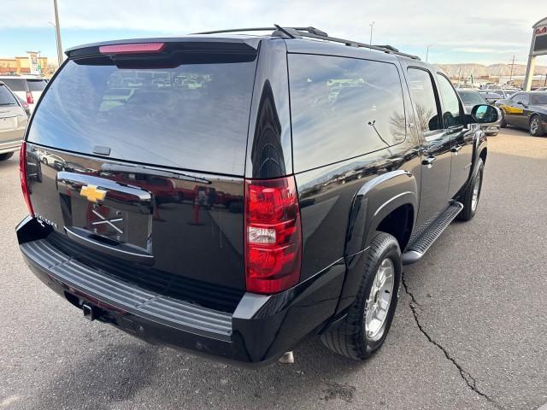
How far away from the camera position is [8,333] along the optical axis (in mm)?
2969

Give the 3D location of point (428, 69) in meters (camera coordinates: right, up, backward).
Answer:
(1.37, 1.20, -3.73)

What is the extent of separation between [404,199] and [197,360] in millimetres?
1719

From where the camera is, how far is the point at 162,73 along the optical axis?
2.12 m

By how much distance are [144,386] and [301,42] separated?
213 centimetres

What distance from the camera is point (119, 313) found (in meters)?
2.09

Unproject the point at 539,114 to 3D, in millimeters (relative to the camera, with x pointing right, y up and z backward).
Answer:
(9032, 3059, -14336)

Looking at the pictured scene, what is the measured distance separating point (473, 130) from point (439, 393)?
3.21 m

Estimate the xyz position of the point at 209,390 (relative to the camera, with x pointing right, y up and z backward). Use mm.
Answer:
(-374, -1093, -2484)

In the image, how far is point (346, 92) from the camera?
240 centimetres

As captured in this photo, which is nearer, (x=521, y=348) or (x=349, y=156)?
(x=349, y=156)

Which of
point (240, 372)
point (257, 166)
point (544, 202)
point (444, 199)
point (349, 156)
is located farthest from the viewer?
point (544, 202)

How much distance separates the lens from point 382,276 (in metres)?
2.78

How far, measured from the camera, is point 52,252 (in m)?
2.60

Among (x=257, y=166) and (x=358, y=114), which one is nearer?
(x=257, y=166)

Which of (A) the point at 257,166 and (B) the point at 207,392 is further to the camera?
(B) the point at 207,392

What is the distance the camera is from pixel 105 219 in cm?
218

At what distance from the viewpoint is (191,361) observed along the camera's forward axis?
2729mm

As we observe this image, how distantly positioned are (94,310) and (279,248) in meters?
1.11

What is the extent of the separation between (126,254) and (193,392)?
95 centimetres

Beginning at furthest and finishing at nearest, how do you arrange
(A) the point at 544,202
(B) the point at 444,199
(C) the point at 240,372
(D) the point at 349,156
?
(A) the point at 544,202 → (B) the point at 444,199 → (C) the point at 240,372 → (D) the point at 349,156

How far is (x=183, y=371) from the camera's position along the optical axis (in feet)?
8.65

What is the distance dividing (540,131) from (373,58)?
47.3ft
